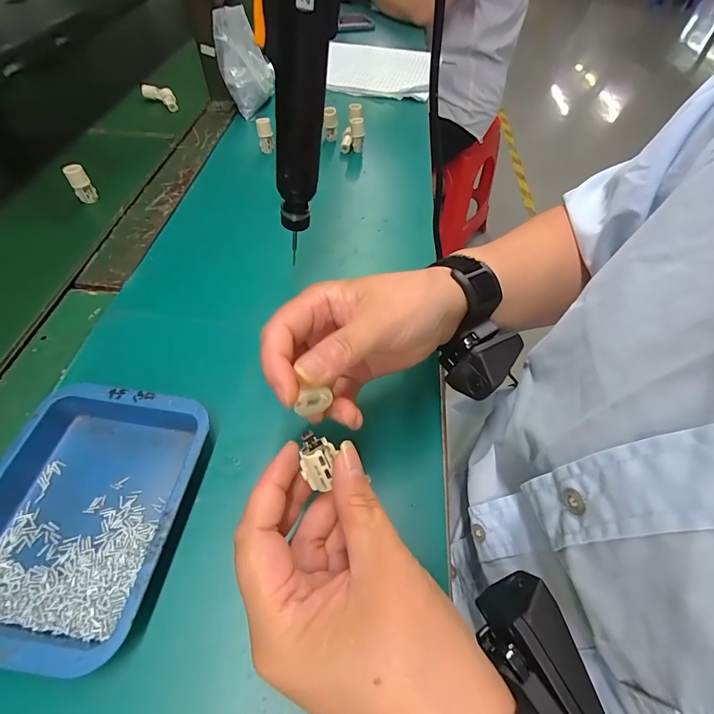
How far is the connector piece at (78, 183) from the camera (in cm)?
45.7
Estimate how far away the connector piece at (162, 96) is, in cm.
63.0
